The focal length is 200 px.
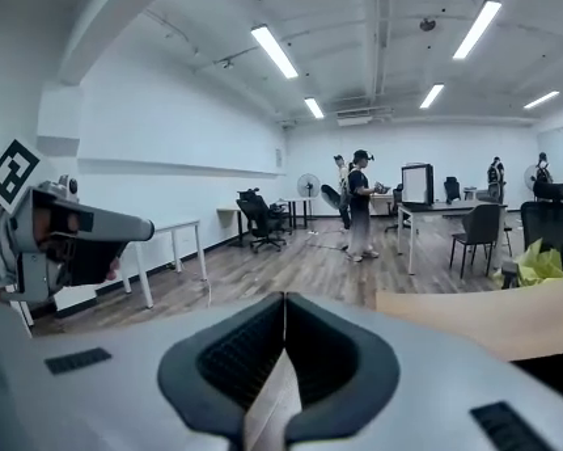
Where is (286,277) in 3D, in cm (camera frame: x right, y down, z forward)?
(5.2, 61.5, 234.9)

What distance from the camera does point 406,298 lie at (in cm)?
49.5

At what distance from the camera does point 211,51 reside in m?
2.208

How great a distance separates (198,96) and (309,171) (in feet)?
11.523

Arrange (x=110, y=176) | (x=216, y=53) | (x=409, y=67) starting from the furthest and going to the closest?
(x=409, y=67)
(x=216, y=53)
(x=110, y=176)

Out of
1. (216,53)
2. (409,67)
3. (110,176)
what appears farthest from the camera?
(409,67)

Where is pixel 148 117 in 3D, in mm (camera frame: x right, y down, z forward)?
(-1717, -1317, 2018)

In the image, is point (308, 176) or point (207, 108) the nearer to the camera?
point (207, 108)

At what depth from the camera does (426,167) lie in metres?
1.731

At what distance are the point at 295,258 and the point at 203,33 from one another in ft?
11.269

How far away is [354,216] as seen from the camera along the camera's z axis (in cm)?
261.9

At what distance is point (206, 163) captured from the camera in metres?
3.014

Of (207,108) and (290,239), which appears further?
(290,239)

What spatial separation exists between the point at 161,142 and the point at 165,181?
1.756ft

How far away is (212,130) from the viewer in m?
3.043

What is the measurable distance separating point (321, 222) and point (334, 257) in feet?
7.709

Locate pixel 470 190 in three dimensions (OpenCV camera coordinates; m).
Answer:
(4.843, -0.719, 3.829)

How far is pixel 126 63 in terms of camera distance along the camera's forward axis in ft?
5.076

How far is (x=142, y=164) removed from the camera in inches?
83.34

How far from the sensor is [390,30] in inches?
76.89

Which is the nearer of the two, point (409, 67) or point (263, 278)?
point (263, 278)

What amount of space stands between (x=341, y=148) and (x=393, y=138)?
1.445m

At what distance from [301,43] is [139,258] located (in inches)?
141.65
